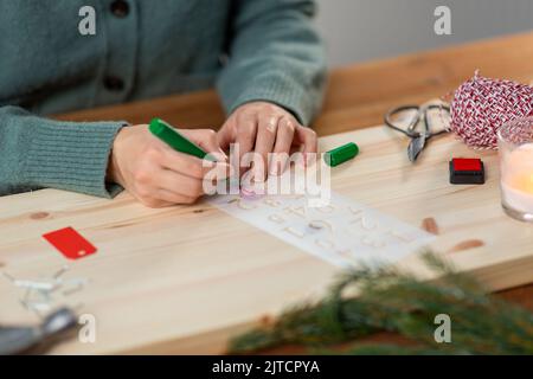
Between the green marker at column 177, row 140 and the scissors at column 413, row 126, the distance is two hundred sixty-four millimetres.
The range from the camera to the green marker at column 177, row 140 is one thousand twenty-nine millimetres.
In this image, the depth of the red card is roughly nine hundred ninety-two millimetres.
